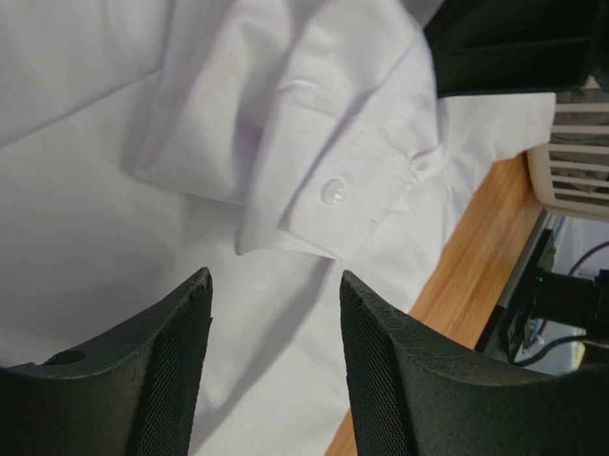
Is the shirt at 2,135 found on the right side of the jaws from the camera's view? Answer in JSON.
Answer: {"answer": false}
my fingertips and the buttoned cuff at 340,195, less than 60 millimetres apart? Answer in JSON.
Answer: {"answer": true}
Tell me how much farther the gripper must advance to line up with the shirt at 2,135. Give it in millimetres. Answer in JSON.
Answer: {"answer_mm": 12}
